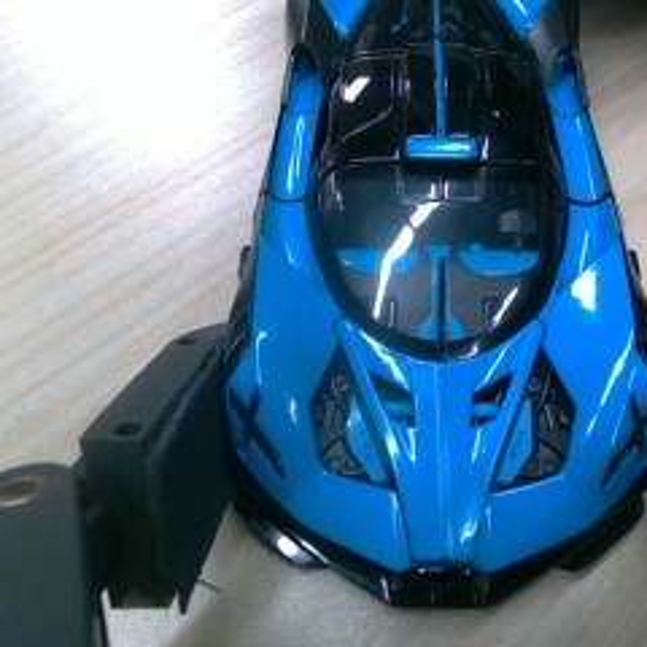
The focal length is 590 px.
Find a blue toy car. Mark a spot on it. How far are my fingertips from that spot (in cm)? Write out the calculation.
Where the fingertips would meet: pixel (427, 362), depth ≈ 11.4 cm
Blue toy car: pixel (446, 405), depth ≈ 7.3 cm
Forward = object depth - fingertip depth = 7.3 - 11.4 = -4.1 cm
Right of the fingertips ≈ -0.1 cm
Down from the fingertips ≈ 0.3 cm
Total distance = √(forward² + right² + down²) = √((-4.1)² + (-0.1)² + 0.3²) = 4.1 cm
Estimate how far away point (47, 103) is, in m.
0.155
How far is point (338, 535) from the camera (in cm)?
7.2
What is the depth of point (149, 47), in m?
0.166
